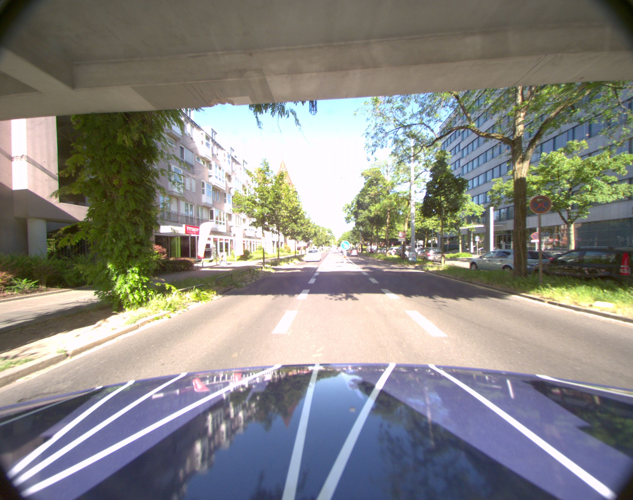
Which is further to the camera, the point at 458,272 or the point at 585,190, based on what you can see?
the point at 585,190

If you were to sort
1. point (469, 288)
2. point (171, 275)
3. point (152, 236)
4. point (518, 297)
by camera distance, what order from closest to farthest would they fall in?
point (152, 236)
point (518, 297)
point (469, 288)
point (171, 275)

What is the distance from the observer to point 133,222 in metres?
5.44

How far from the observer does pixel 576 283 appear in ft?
23.8

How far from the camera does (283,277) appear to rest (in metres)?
13.3

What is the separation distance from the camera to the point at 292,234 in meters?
28.4

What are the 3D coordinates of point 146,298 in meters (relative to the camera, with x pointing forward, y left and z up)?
(6.09, 4.69, -1.27)

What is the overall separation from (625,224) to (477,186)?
24.2m

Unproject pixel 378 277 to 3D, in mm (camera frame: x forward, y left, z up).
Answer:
(12475, -3437, -1384)

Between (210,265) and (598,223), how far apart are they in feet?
132

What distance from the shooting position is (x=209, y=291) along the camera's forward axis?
26.4 feet

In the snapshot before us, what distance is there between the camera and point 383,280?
11286mm

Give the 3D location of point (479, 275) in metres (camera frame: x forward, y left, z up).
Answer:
(10.33, -7.53, -1.06)

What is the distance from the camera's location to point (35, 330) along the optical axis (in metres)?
4.55

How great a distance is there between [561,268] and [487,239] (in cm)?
3323

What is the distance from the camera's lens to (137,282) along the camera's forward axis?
555cm

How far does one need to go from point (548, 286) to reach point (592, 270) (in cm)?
189

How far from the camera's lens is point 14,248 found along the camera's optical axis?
9.16m

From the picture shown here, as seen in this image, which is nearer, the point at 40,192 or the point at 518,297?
the point at 518,297

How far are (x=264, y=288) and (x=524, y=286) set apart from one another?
958cm

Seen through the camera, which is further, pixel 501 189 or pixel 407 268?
pixel 501 189

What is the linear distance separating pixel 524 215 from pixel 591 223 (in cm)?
2802

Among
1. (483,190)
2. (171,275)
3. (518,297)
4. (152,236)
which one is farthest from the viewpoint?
(483,190)
